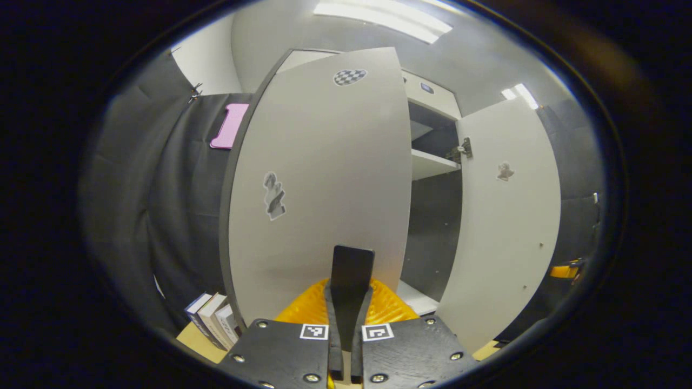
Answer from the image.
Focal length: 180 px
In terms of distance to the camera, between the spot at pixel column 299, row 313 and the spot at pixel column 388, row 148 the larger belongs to the spot at pixel column 388, row 148.
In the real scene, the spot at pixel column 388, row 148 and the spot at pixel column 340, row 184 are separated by 60 mm, point to point.
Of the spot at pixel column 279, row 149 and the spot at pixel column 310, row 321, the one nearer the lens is the spot at pixel column 310, row 321.
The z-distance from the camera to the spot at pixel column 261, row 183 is 151 mm.
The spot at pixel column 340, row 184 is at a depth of 154 mm.
